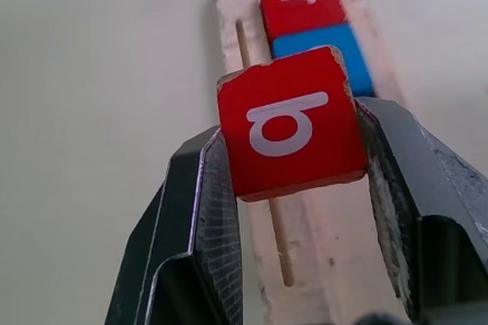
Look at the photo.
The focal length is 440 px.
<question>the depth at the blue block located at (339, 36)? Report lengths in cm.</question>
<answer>The blue block located at (339, 36) sits about 17.0 centimetres away.</answer>
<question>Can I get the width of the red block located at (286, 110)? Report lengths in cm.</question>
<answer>That'd be about 3.0 centimetres.</answer>
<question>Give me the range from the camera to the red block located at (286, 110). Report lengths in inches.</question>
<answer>3.9 inches or so.</answer>
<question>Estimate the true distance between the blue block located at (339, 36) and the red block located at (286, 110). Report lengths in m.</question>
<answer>Roughly 0.079 metres in a straight line.</answer>
